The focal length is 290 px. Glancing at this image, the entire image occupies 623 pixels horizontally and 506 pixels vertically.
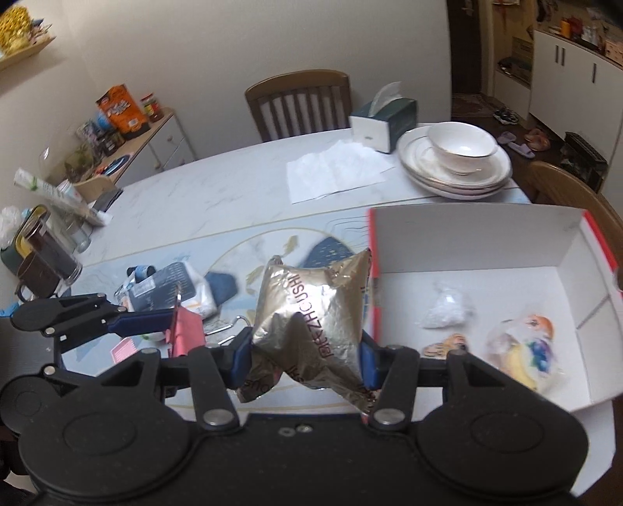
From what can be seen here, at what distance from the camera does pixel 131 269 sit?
43.4cm

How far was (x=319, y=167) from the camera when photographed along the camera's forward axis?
51.6 centimetres

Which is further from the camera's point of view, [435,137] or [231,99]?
[231,99]

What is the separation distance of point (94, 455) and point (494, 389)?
9.5 centimetres

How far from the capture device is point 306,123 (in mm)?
1150

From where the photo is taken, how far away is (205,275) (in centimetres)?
41.3

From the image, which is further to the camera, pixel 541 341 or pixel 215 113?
pixel 215 113

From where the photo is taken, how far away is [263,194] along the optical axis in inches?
19.81

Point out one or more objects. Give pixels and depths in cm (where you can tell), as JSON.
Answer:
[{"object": "small clear plastic bag", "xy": [448, 310]}, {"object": "wrapped colourful toy", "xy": [524, 346], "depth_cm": 20.2}]

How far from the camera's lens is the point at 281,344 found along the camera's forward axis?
0.113 m

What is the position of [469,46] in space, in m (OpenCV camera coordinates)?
(1.533, -2.052, 1.725)

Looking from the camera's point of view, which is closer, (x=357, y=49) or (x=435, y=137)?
(x=435, y=137)

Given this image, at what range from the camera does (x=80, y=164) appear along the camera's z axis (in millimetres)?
774

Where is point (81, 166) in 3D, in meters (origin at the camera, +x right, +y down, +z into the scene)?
(-0.806, -0.376, 0.779)

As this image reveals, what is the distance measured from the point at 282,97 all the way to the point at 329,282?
1187 millimetres

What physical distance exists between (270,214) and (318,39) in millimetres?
911

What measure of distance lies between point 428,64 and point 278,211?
1.060 m

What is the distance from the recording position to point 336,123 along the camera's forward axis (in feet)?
3.721
